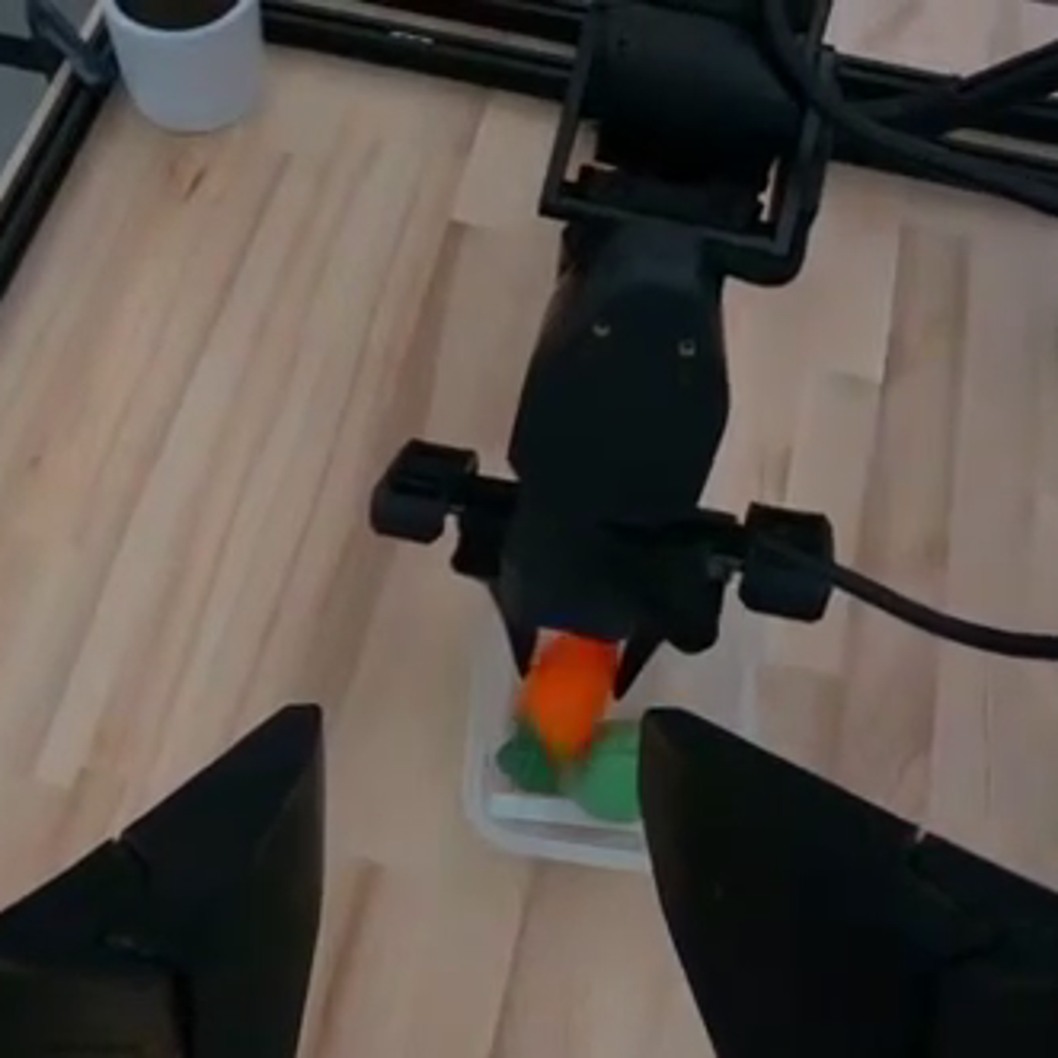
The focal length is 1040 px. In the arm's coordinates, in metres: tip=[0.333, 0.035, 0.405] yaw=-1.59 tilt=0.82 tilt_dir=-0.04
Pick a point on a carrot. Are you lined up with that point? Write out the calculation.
Carrot: pixel (573, 692)
Going straight down, the gripper lands at: (402, 1030)
Error right in the image ≈ 0.071 m
Error up in the image ≈ 0.127 m
Image right, in the arm's axes = (cos(yaw), sin(yaw)) = (cos(-1.59), sin(-1.59)) = (-0.019, -1.000)
Image up, in the arm's axes = (-sin(yaw), cos(yaw)) = (1.000, -0.019)
Move = error right · image right + error up · image up = 0.071 · (-0.019, -1.000) + 0.127 · (1.000, -0.019) = (0.126, -0.073) m
Target = tip + move = (0.333, 0.035) + (0.126, -0.073) = (0.459, -0.038) m
Length of the move = √(0.126² + (-0.073)²) = 0.146 m
Lined up (within 0.02 m)? 0.146 ≥ 0.02, so no
